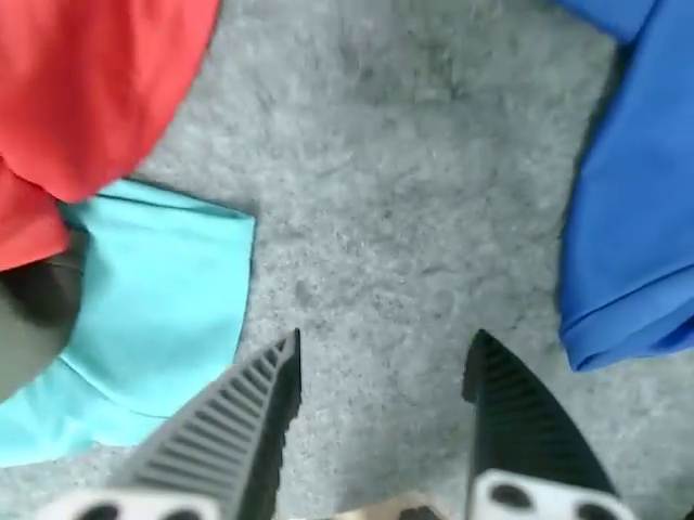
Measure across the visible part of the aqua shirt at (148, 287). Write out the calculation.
Physical size ≈ 11.8 cm
Endpoints: (95, 443), (181, 194)
Size in the image = √((181 - 95)² + (443 - 194)²) = 263 px
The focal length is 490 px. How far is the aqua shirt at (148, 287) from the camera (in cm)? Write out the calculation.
Distance = focal length · physical size / size in the image = 490 · 11.8 / 263 = 22.0 cm
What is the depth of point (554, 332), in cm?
23.2
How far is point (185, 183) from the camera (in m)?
0.21
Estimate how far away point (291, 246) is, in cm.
21.5
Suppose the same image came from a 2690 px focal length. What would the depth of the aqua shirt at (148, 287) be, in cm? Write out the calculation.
Distance = focal length · physical size / size in the image = 2690 · 11.8 / 263 = 120.7 cm
